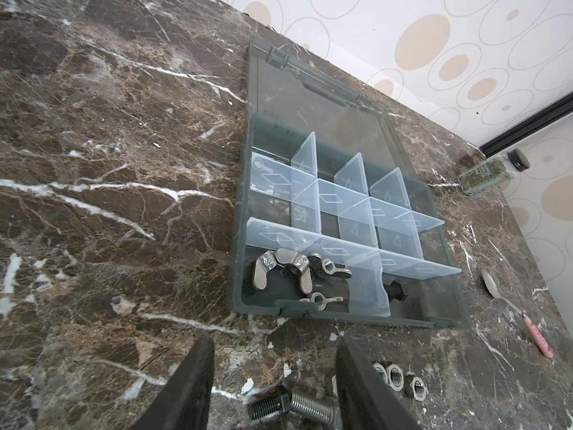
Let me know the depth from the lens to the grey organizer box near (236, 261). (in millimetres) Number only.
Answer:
196
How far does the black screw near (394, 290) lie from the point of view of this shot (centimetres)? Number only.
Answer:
31
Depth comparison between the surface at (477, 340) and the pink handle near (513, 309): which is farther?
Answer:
pink handle near (513, 309)
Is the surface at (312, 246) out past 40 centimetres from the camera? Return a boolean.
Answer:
False
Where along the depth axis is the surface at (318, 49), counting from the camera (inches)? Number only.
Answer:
21
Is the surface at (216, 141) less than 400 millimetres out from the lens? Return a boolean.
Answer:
True
